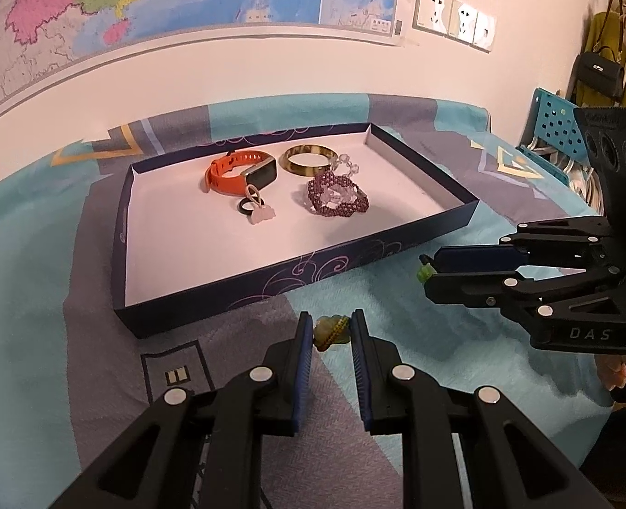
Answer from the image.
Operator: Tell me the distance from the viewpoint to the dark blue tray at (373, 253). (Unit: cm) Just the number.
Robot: 19.9
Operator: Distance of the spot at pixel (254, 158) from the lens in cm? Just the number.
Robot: 28.6
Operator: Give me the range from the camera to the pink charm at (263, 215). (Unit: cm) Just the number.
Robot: 22.8
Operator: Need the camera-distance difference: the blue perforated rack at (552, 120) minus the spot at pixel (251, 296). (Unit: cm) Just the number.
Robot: 39.3
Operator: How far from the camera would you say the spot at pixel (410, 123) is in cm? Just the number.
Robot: 46.6
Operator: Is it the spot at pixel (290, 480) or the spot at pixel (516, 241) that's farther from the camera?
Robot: spot at pixel (516, 241)
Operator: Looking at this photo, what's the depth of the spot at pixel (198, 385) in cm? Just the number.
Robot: 13.5
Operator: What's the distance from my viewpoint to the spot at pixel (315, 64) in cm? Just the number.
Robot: 35.1
